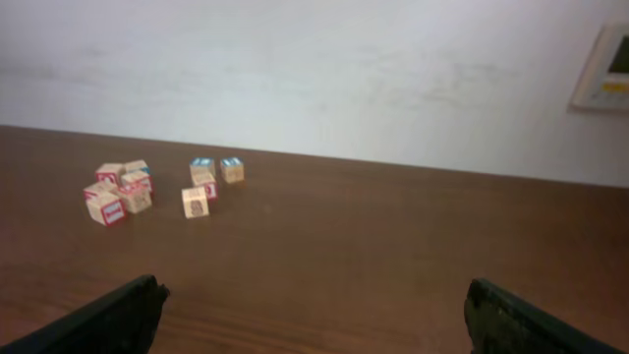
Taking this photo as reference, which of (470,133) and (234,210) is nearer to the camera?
(234,210)

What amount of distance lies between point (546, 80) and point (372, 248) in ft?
1.377

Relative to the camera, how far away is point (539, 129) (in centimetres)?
56.1

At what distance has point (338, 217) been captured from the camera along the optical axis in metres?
0.459

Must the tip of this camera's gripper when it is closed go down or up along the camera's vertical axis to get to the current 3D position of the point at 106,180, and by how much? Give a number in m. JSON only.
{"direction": "up", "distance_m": 0.028}

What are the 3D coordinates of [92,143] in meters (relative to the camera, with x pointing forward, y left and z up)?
(0.663, 0.459, 0.069)

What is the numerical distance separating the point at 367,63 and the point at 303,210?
282 mm

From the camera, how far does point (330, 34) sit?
542 mm

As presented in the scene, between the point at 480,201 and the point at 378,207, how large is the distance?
0.174 m

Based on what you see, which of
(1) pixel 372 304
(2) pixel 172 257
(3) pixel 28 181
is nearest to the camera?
(1) pixel 372 304

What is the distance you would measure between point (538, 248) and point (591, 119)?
0.963 feet

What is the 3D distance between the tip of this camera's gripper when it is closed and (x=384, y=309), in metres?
0.256

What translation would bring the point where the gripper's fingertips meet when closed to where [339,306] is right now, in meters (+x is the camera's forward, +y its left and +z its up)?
(0.226, -0.028, -0.096)

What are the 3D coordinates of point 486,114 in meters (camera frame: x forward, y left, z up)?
(0.562, -0.309, 0.109)

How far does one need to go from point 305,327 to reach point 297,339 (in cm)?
1.4

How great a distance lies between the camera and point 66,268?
34.8 centimetres

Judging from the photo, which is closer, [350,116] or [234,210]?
[234,210]

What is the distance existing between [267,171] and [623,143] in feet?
2.058

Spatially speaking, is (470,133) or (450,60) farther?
(470,133)

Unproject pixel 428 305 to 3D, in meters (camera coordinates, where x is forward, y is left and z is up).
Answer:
(0.326, -0.121, -0.133)

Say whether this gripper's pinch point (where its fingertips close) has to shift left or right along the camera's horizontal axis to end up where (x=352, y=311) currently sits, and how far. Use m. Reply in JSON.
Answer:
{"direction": "right", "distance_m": 0.041}

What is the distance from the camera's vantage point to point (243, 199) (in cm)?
49.1

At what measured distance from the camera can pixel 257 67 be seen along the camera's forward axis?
58.5 centimetres

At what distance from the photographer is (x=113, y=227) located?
1.365 ft

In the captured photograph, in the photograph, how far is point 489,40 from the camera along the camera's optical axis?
51.0cm

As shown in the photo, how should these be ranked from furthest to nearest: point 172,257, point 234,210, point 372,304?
point 234,210 > point 172,257 > point 372,304

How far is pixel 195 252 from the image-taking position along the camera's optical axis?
38.3 centimetres
